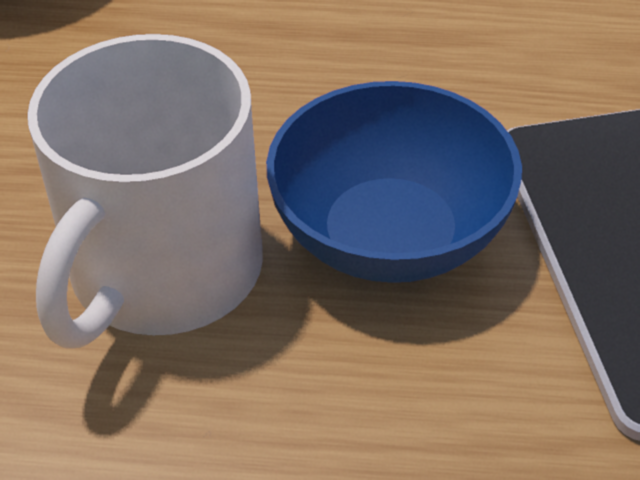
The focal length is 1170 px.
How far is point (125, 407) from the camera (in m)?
0.420
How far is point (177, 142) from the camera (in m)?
0.468
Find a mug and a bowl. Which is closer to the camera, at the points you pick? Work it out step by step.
Mug: pixel (150, 223), depth ≈ 39.6 cm
Bowl: pixel (393, 179), depth ≈ 49.0 cm
Comparison: 39.6 < 49.0
Closer to the camera: mug
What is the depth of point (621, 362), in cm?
41.9
